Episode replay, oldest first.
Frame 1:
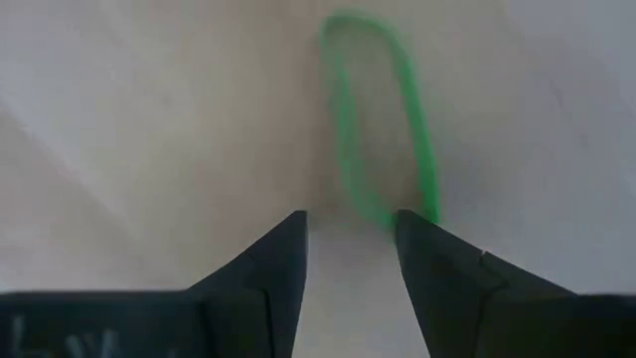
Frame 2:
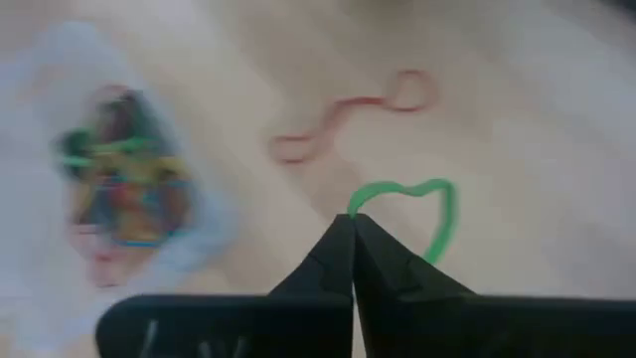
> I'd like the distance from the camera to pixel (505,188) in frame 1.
It's about 10.5 cm away.
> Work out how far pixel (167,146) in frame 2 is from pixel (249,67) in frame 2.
Close to 10.4 cm.
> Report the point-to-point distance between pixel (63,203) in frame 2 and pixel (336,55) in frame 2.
28.2 cm
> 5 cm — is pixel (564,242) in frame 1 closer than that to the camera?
Nope.
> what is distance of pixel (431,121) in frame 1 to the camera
10.2 cm, roughly.
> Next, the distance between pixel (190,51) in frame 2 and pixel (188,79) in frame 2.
Around 3.1 cm.
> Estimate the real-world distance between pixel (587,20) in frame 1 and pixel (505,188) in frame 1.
The distance is about 5.4 cm.
